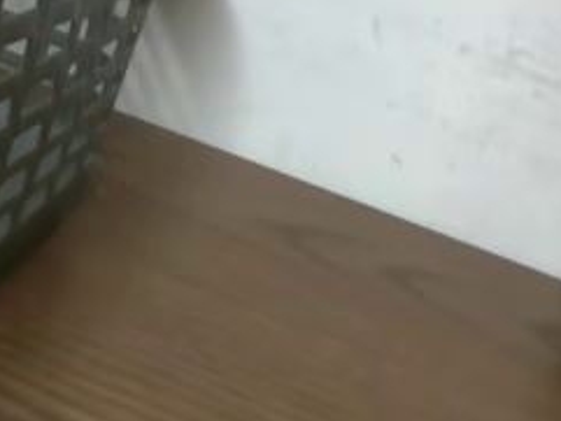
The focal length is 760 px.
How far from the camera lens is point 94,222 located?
18.27 inches

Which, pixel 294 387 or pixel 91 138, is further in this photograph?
pixel 91 138

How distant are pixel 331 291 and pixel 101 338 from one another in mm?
166

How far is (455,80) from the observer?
0.580m

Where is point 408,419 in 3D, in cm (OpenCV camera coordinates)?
(6.8, 11.2, 39.4)

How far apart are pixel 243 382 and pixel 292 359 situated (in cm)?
3.9

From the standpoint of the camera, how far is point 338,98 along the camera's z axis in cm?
60.0

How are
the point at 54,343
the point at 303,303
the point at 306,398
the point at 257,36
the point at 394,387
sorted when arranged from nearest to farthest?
the point at 54,343 → the point at 306,398 → the point at 394,387 → the point at 303,303 → the point at 257,36

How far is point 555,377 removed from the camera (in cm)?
48.0

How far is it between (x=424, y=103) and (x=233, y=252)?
0.206m

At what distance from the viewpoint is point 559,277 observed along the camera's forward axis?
0.625 metres

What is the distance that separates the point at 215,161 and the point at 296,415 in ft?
0.914

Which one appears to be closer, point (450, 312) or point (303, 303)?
point (303, 303)

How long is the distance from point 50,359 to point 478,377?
0.825 feet

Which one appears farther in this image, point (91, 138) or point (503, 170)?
point (503, 170)

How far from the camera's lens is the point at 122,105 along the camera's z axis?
63.3 centimetres

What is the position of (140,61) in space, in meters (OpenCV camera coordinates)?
(-0.111, -0.117, 0.615)

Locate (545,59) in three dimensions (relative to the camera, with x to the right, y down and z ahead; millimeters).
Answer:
(194, -109, 563)

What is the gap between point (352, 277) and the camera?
509 millimetres

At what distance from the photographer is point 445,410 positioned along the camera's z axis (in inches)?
16.17

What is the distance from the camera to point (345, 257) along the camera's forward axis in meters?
0.531

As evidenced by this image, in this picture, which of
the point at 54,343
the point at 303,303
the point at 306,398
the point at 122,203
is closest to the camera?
the point at 54,343

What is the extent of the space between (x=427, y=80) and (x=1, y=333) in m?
0.369
